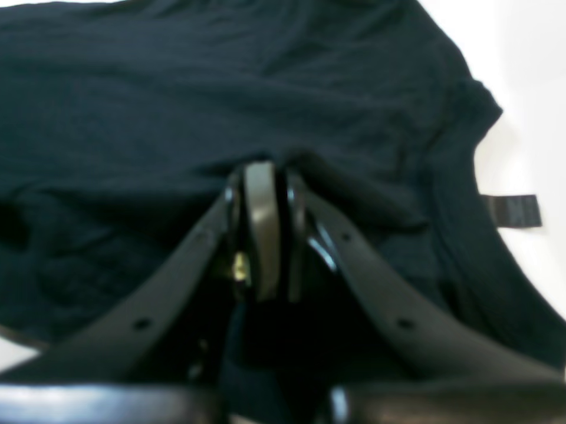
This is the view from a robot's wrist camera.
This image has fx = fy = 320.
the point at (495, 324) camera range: 14.1 cm
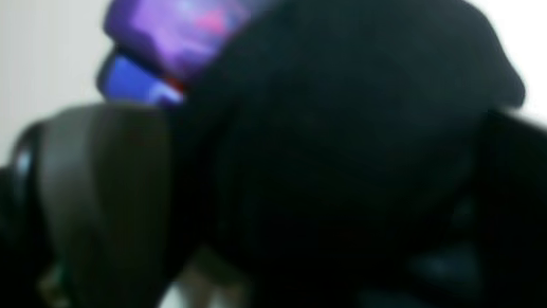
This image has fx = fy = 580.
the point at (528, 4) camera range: 19.1 cm
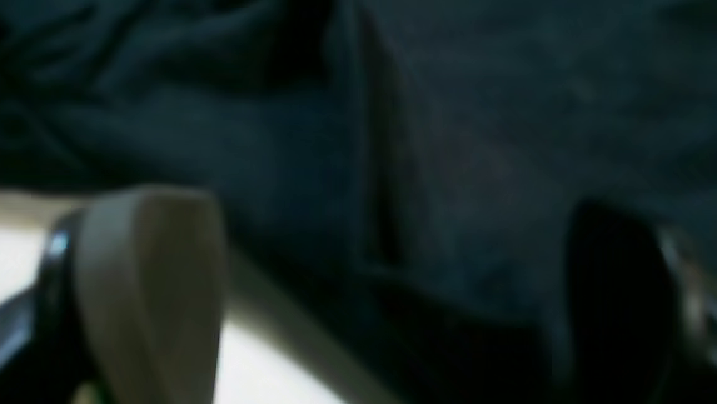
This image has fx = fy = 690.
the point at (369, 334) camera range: 15.2 cm
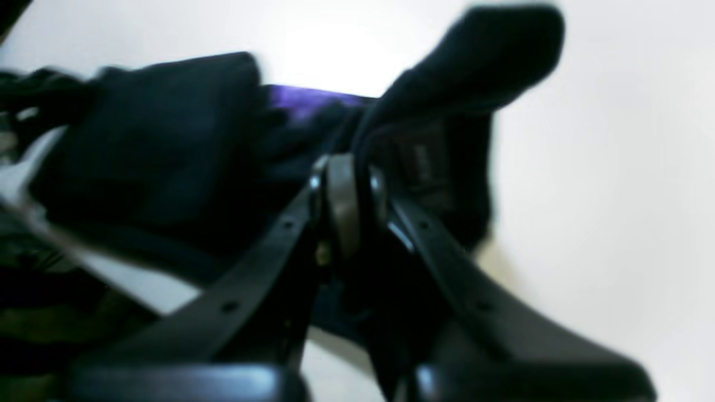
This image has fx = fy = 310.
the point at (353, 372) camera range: 20.2 cm
